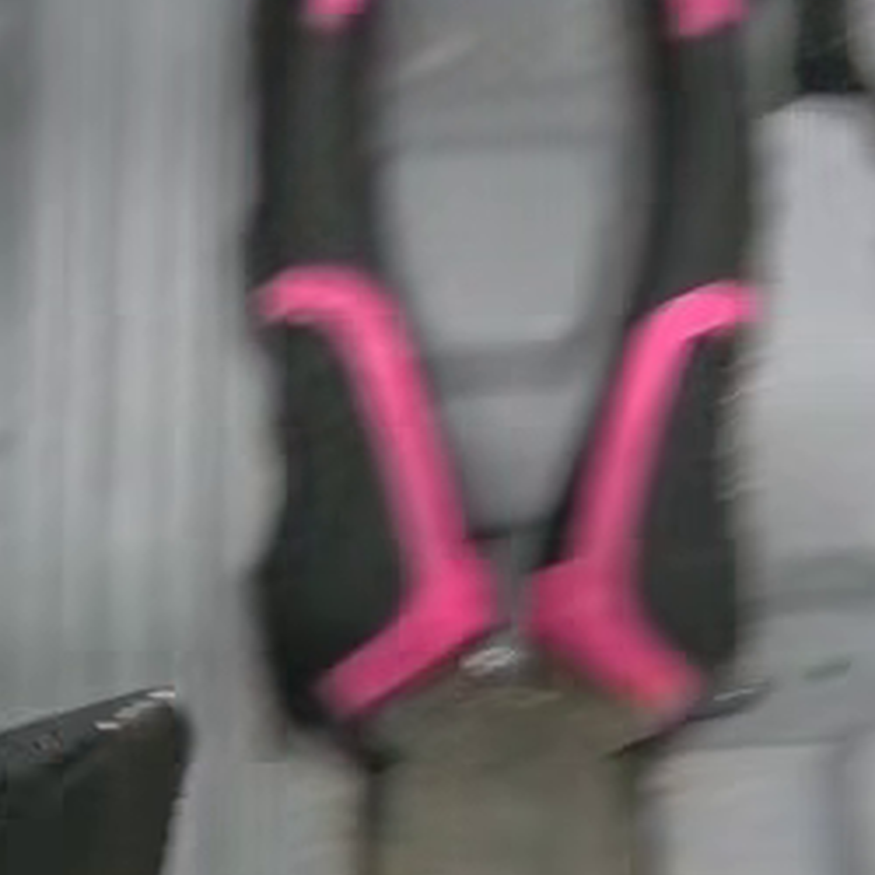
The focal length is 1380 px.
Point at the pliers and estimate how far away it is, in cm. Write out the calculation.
Location: (498, 719)
Edges: (271, 540), (736, 540)
Size in pixels = 736 - 271 = 465 px
Real size ≈ 4.6 cm
Distance = focal length · real size / size in pixels = 1380 · 4.6 / 465 = 13.7 cm
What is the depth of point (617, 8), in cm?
16.9
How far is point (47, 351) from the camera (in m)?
0.141
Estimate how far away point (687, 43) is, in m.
0.151
